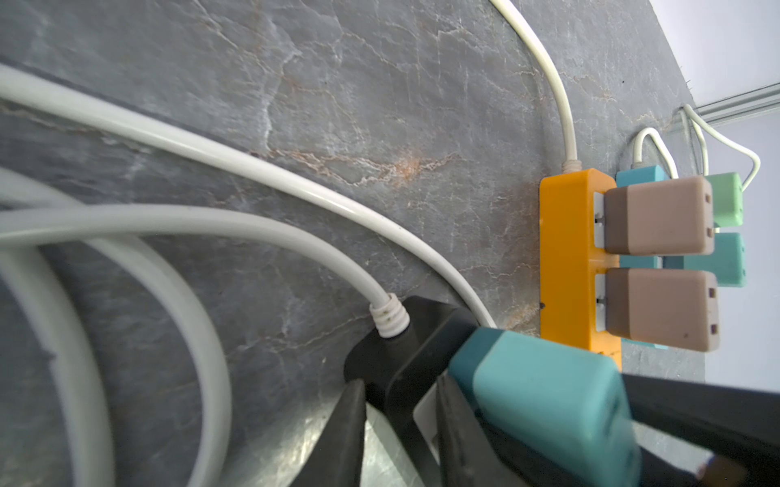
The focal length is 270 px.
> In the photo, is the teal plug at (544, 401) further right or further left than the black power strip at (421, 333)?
right
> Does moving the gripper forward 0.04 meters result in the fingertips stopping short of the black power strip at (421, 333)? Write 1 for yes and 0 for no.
0
